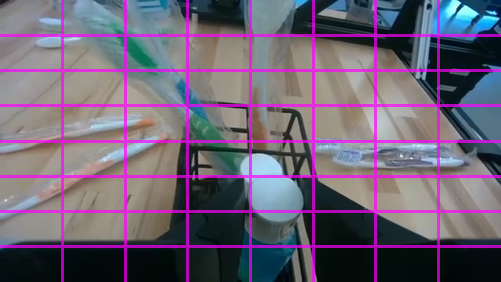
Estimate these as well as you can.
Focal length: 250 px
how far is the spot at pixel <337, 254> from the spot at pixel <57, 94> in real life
Roughly 34.6 centimeters.
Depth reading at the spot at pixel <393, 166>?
Roughly 29.5 centimeters.
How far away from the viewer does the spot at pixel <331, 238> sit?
Roughly 7.6 centimeters.
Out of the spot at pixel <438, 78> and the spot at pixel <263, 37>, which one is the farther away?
The spot at pixel <438, 78>.
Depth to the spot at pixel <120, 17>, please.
Roughly 7.7 centimeters.
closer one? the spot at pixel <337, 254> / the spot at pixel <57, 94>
The spot at pixel <337, 254>.
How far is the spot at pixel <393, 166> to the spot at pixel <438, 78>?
Roughly 42.0 centimeters.
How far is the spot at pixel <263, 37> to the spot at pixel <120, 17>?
Roughly 4.9 centimeters.
